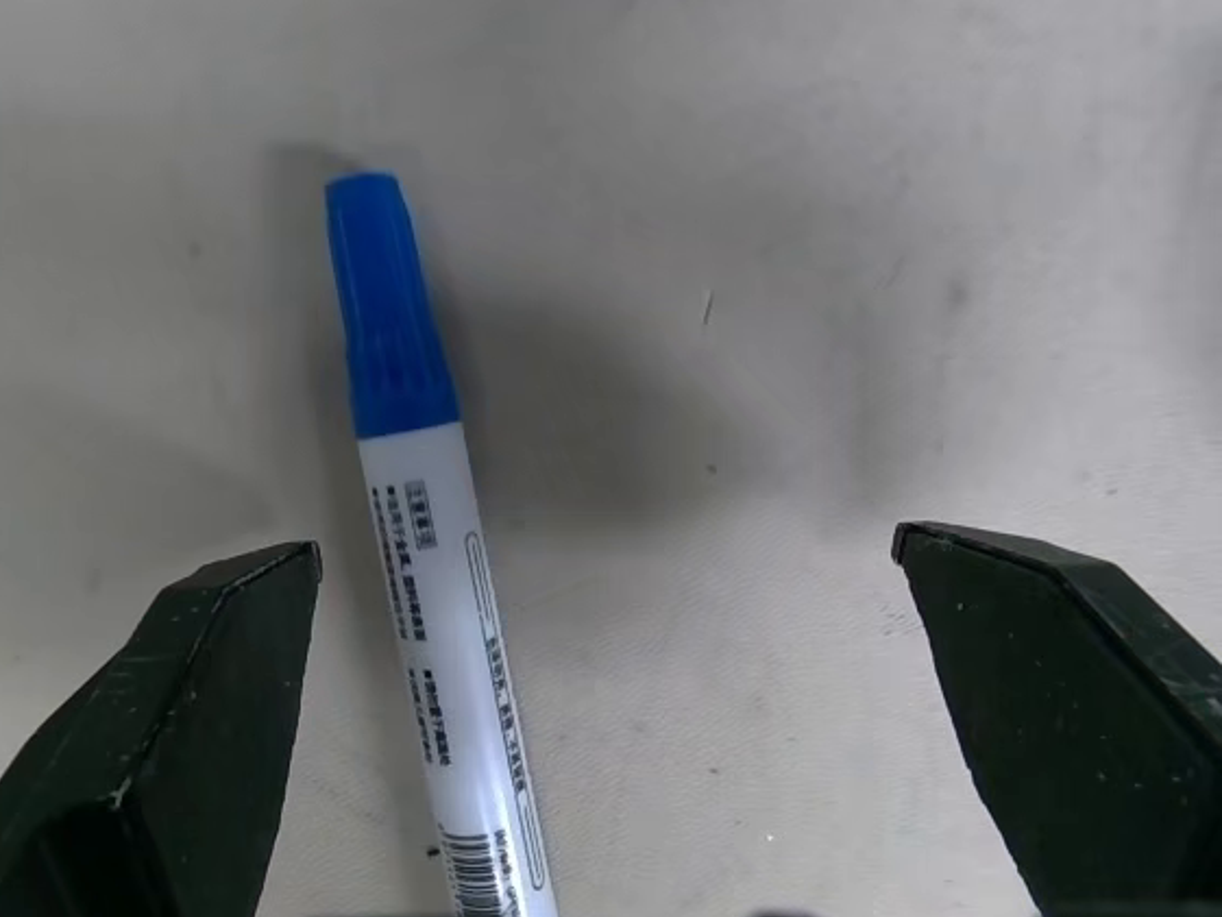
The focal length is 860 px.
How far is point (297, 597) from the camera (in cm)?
9.3
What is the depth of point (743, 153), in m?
0.112
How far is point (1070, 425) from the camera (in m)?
0.120
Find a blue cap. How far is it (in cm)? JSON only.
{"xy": [401, 382], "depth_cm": 10.5}
